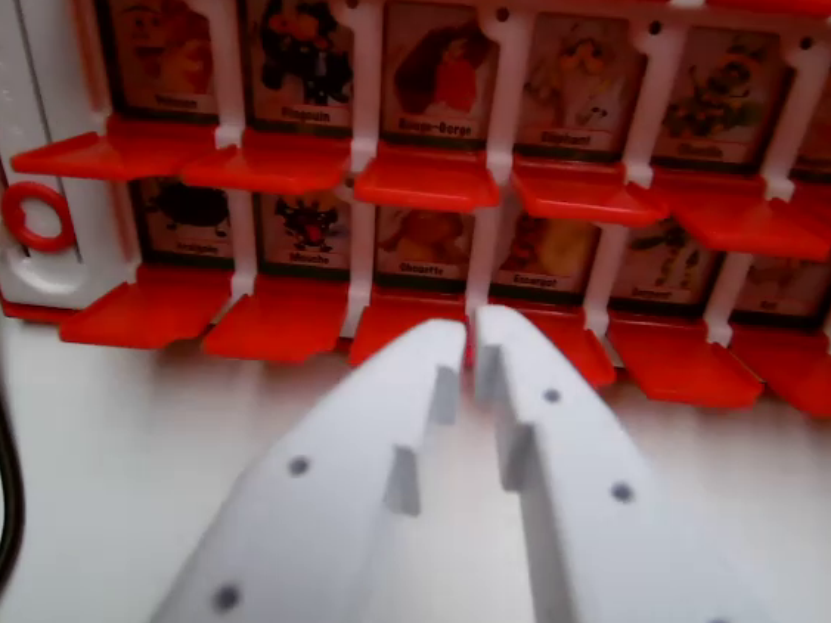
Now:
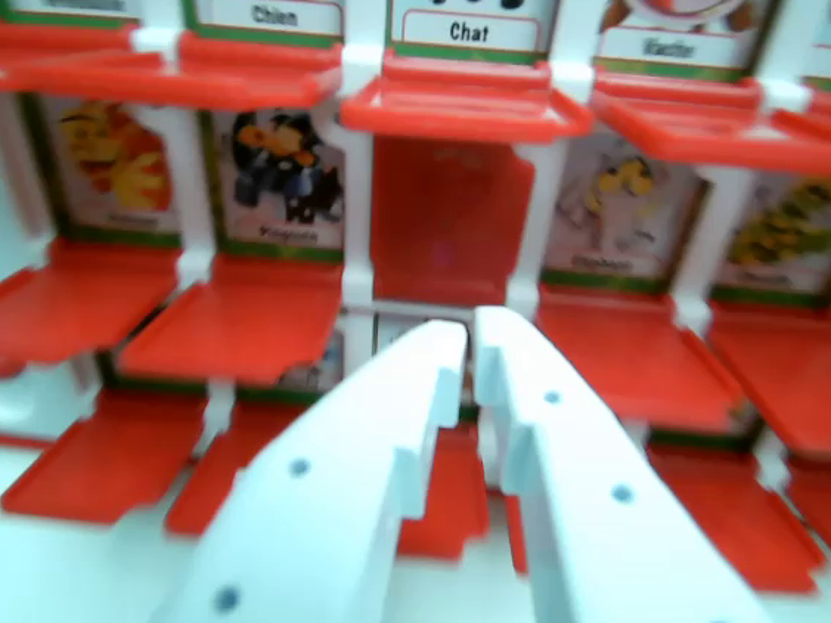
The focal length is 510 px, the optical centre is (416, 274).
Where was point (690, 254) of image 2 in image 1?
[634, 122]
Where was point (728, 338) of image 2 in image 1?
[666, 191]
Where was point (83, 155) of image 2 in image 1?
[139, 42]
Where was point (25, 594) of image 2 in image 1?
[64, 449]
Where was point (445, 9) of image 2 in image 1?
out of view
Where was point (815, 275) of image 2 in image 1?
[741, 146]
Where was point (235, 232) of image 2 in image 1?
[261, 113]
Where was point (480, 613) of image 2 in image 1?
[466, 464]
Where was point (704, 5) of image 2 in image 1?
out of view
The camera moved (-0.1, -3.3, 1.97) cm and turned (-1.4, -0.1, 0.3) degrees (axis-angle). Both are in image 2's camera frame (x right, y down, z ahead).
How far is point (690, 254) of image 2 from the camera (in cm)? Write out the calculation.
Match in image 1: (634, 122)
Lens distortion: small
With the camera's turn undone = (634, 122) rotated by (1.4, 0.1, -0.3) degrees = (636, 107)
Disparity in y = 107 - 254 = -147 px
Pixels from centre = 107 - 274 = -167 px
Depth = (focal length * move down - pixels from centre * move ahead) / disparity = (510 * (-3.3) - (-167) * 1.97) / (-147) = (-1683 - (-328.99)) / (-147) = -1354.01 / (-147) = 9.2 cm
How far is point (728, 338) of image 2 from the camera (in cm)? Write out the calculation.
Match in image 1: (666, 191)
Lens distortion: small
With the camera's turn undone = (666, 191) rotated by (1.4, 0.1, -0.3) degrees = (668, 177)
Disparity in y = 177 - 338 = -161 px
Pixels from centre = 177 - 274 = -97 px
Depth = (focal length * move down - pixels from centre * move ahead) / disparity = (510 * (-3.3) - (-97) * 1.97) / (-161) = (-1683 - (-191.09)) / (-161) = -1491.91 / (-161) = 9.3 cm
